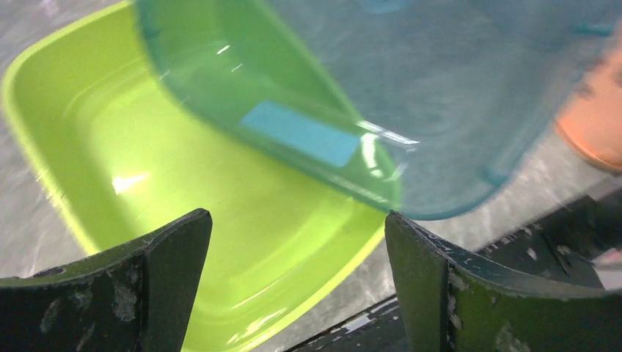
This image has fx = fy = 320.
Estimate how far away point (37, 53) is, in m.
0.299
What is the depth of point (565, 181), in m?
0.473
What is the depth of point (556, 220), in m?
0.443
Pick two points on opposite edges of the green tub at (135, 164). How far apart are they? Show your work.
Real span ~ 35.8 cm
Edge pixels: (42, 40), (309, 307)
Span in the image = sqrt((309 - 42)**2 + (307 - 40)**2) = 378 px
